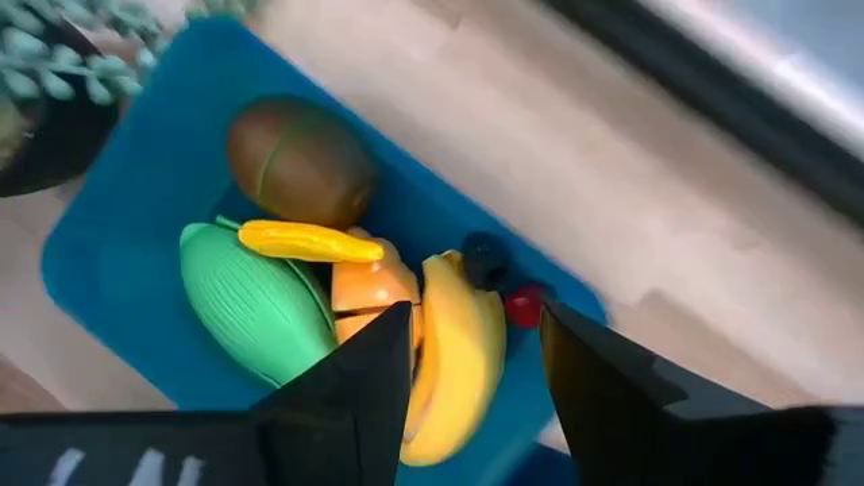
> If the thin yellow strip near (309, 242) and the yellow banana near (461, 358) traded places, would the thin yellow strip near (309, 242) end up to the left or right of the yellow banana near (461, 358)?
right
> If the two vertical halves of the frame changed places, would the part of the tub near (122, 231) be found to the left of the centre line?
no
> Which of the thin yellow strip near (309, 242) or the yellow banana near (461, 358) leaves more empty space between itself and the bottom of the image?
the thin yellow strip
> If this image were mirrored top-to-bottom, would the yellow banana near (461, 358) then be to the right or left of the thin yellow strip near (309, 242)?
right
